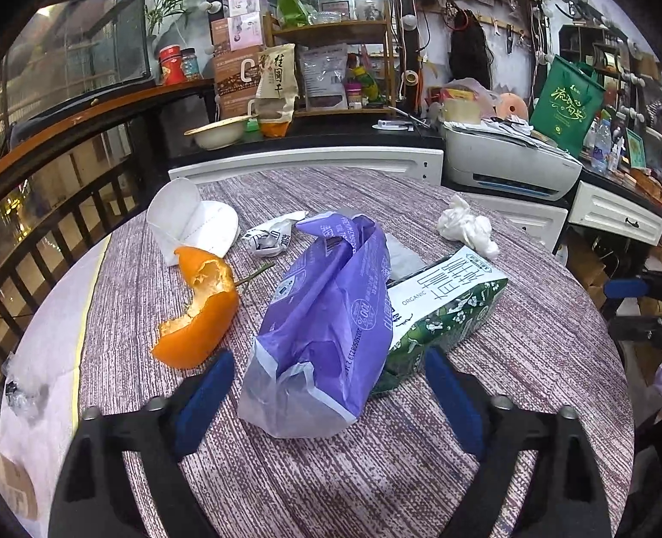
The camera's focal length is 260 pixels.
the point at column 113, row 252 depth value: 32.2 cm
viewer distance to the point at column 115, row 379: 15.5 cm
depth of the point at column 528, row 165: 47.8 cm
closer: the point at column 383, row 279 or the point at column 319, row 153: the point at column 383, row 279
